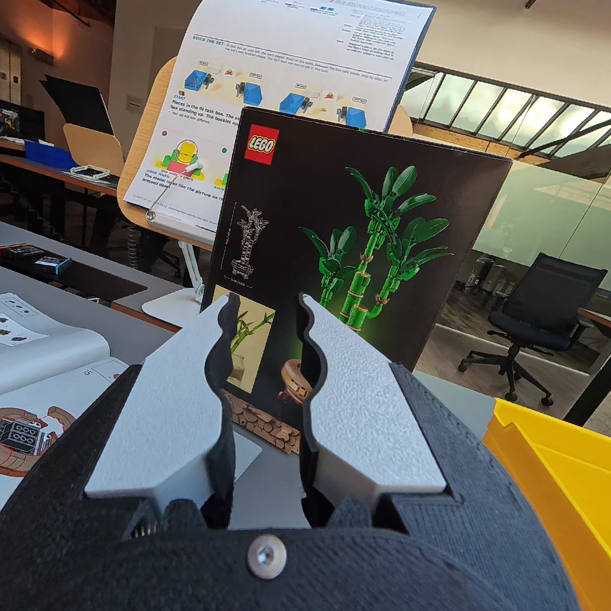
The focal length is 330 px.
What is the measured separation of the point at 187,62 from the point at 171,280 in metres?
2.529

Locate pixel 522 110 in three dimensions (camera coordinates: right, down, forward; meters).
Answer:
(2.075, -1.875, 3.624)

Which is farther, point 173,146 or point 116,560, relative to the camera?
point 173,146

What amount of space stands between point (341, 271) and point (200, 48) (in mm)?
389

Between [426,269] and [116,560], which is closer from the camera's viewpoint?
[116,560]

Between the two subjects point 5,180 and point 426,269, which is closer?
point 426,269

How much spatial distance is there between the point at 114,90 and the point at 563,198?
18.508 feet

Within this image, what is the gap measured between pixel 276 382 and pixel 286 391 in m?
0.012

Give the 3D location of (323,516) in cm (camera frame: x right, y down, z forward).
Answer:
(1.2, 15.4, 23.6)

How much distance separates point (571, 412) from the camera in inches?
80.70

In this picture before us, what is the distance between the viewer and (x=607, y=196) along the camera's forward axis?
368.2cm

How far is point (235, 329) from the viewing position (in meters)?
0.129

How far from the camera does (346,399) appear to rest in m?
0.083

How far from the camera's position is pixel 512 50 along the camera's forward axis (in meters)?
3.418

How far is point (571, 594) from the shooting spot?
0.051m

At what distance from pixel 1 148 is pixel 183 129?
90.94 inches

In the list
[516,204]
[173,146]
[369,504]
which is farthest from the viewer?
[516,204]

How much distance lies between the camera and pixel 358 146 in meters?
0.241

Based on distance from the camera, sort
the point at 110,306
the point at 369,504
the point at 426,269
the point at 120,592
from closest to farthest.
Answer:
the point at 120,592 < the point at 369,504 < the point at 426,269 < the point at 110,306

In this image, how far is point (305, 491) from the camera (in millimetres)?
258

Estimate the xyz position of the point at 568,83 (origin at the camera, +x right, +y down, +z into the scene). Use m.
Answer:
(2.341, -1.984, 3.426)

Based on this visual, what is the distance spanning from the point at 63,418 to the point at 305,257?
0.231 m

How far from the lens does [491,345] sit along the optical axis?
3944 millimetres
